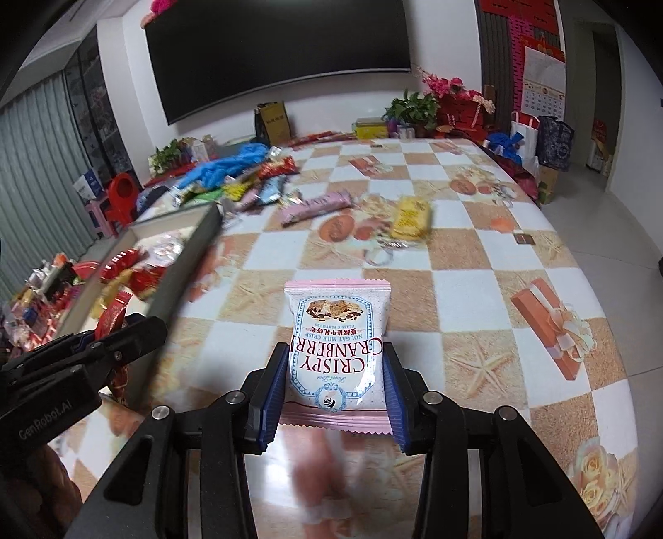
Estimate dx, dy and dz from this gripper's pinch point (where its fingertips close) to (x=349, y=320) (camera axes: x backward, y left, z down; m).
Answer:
(0.015, -0.005, -0.019)

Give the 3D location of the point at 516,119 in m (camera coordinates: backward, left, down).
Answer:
(-1.008, -1.089, -0.980)

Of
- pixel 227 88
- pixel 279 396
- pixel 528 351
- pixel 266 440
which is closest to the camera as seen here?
pixel 266 440

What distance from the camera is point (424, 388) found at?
78 millimetres

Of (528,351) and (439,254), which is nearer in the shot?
(528,351)

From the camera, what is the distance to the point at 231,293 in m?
0.232

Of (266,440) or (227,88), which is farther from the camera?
(227,88)

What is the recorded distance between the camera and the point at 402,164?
39.5 centimetres

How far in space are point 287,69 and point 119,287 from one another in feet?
5.203

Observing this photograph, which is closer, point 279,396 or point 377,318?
point 279,396

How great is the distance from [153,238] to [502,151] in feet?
4.819

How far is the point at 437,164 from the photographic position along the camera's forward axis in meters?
0.382

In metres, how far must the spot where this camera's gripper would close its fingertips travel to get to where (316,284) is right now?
0.037

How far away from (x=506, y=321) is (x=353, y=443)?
0.145 m

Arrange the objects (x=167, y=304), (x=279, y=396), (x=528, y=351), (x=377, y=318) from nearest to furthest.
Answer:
1. (x=279, y=396)
2. (x=377, y=318)
3. (x=528, y=351)
4. (x=167, y=304)

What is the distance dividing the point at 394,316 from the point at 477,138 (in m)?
1.419

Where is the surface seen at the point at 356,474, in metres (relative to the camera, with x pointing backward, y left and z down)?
(-0.114, -0.012, 0.110)

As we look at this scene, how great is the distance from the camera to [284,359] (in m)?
0.099

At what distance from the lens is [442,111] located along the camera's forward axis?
3.716ft

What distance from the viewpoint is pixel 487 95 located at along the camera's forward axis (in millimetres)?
1030

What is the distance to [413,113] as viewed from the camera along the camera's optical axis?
1.093 m

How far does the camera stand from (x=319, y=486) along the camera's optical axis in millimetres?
111

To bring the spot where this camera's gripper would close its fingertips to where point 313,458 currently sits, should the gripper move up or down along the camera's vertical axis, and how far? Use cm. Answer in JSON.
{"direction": "down", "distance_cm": 6.8}

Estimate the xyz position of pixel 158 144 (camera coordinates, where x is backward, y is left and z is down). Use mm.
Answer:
(-1766, 1729, -1342)

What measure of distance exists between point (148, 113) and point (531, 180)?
2.957m

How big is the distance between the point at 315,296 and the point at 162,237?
36.1 cm

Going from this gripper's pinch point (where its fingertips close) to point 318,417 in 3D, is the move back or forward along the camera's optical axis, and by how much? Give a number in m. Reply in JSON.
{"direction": "back", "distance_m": 0.035}
